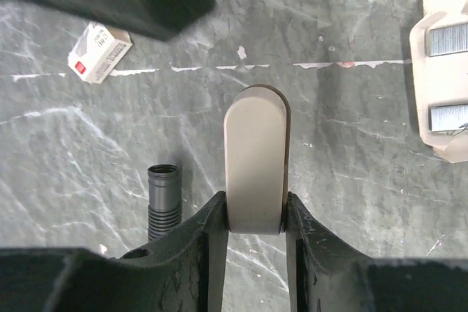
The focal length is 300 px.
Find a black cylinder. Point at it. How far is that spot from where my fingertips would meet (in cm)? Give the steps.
Where the fingertips would meet: pixel (258, 198), depth ≈ 14.9 cm
Black cylinder: pixel (164, 209), depth ≈ 23.2 cm
Ahead = object depth - fingertip depth = 23.2 - 14.9 = 8.3 cm
Right of the fingertips ≈ -7.7 cm
Down from the fingertips ≈ 1.9 cm
Straight-line distance = sqrt(ahead^2 + right^2 + down^2) = sqrt(8.3^2 + (-7.7)^2 + 1.9^2) = 11.5 cm
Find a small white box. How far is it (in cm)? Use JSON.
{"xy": [101, 48], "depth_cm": 22.8}
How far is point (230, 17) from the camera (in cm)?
19.7
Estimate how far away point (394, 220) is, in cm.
17.9
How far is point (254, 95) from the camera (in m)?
0.103
